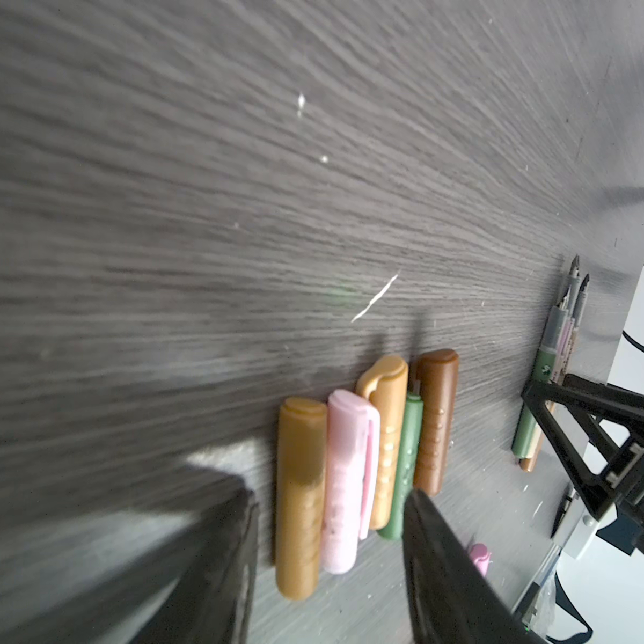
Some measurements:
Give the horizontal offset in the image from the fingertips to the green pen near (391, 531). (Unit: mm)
right by 25 mm
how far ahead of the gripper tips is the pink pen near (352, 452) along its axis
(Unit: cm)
about 1.6 cm
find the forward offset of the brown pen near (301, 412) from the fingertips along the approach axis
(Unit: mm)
about 8 mm
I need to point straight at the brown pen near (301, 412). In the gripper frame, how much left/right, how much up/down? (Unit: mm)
left by 6 mm / up by 26 mm
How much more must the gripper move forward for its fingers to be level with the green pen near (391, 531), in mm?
about 26 mm
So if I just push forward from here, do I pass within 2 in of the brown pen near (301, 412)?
yes
